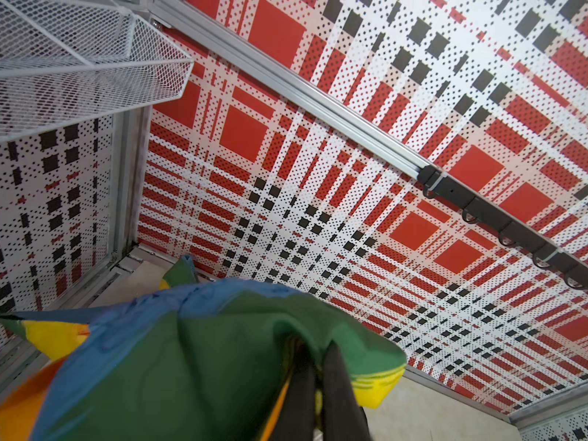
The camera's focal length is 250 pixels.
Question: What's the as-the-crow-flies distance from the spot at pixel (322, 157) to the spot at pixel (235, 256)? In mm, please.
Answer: Somewhere around 317 mm.

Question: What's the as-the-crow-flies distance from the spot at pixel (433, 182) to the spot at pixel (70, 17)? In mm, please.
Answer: Somewhere around 460 mm.

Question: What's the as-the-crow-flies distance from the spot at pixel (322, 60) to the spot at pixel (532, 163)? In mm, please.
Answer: Somewhere around 361 mm.

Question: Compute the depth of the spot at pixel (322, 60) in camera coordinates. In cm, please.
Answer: About 35 cm from the camera.

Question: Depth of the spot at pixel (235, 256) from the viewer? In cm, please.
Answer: It's roughly 61 cm from the lens.

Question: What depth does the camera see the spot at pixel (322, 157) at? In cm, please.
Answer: Maybe 43 cm.

